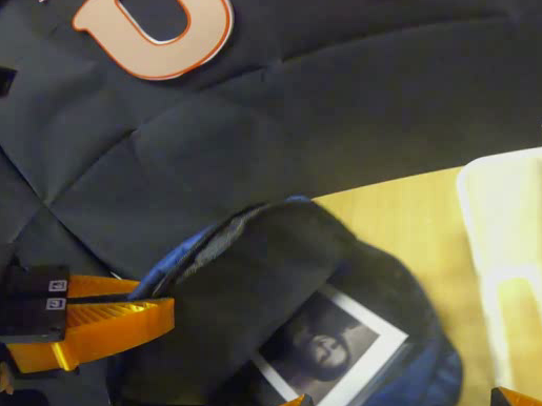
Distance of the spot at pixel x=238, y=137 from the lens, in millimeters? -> 548 mm
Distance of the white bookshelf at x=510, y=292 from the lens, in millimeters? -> 318 mm
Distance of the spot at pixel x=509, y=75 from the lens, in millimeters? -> 360 mm
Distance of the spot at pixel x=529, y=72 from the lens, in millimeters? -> 343 mm
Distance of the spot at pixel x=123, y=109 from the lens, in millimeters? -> 472 mm
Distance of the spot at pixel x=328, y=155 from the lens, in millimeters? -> 587 mm
